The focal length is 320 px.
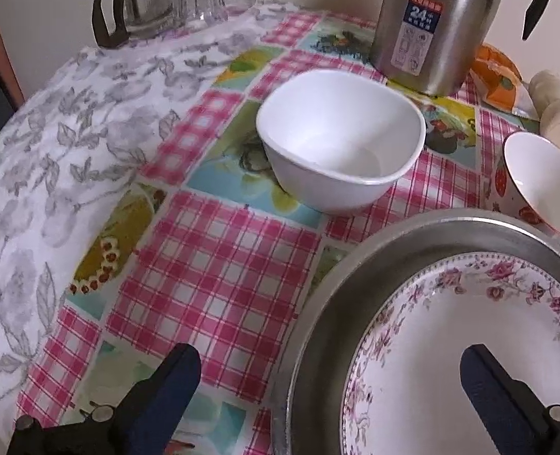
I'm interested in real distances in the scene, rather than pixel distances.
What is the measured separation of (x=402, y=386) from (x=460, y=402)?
0.136 feet

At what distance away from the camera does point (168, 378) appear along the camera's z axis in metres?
0.083

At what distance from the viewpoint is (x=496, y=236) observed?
160 mm

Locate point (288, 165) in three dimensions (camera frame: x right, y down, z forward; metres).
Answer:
(0.004, -0.038, 0.191)

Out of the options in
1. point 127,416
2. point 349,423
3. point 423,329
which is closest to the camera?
point 127,416

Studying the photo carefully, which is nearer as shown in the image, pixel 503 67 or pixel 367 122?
pixel 367 122

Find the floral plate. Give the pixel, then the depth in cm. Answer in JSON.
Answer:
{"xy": [424, 402], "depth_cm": 14.2}

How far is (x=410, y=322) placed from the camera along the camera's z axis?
15.5 centimetres

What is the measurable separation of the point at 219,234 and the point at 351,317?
0.120 metres

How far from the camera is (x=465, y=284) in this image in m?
0.160

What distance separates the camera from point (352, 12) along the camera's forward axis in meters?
0.437

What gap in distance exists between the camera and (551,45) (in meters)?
0.306

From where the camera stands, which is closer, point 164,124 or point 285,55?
point 164,124

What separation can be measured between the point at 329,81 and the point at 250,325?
0.619 ft

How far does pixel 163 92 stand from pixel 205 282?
233 mm

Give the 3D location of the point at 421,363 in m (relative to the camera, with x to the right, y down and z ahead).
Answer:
(0.077, 0.075, 0.151)

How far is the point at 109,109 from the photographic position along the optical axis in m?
0.310

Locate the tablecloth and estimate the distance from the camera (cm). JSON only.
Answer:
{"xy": [227, 254], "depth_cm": 21.9}

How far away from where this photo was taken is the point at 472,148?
0.276 metres
